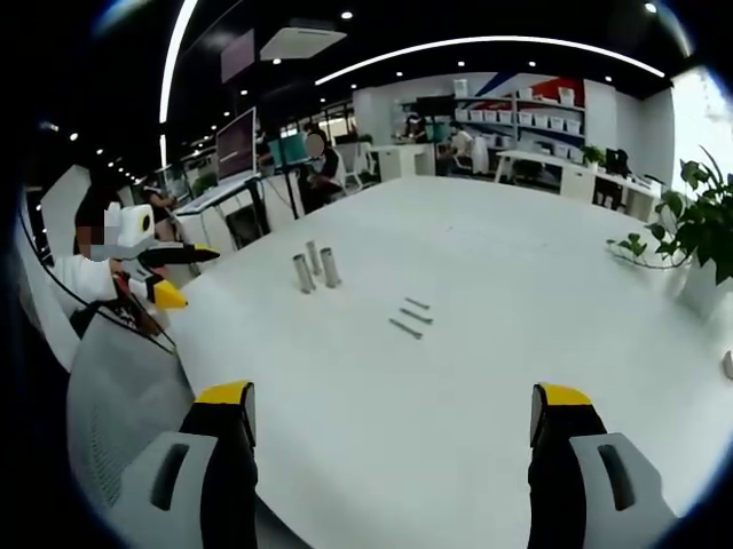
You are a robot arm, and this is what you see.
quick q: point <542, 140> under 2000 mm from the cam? No
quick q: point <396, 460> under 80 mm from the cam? No
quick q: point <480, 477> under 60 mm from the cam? No
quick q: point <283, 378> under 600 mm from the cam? Yes
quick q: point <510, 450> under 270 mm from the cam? Yes
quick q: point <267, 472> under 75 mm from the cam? No
